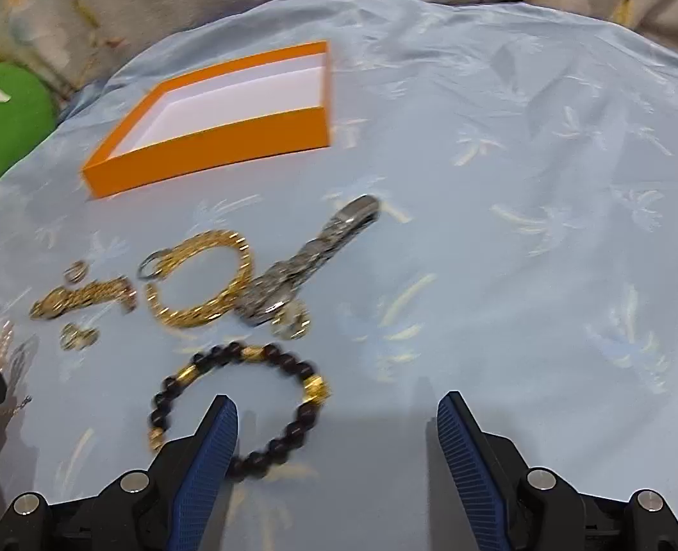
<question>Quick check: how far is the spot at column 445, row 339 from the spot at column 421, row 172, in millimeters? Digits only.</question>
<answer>121</answer>
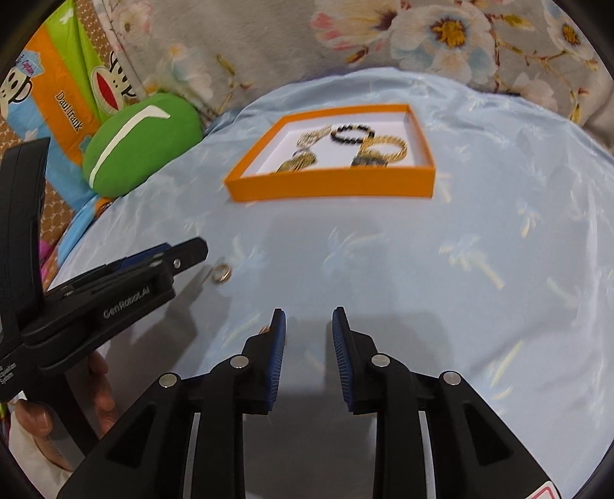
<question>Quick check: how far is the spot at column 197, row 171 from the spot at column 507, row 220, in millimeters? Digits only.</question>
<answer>428</answer>
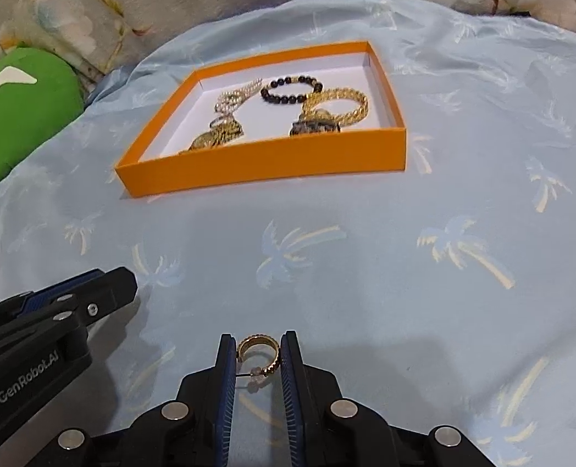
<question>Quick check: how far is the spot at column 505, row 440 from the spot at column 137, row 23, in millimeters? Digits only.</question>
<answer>637</answer>
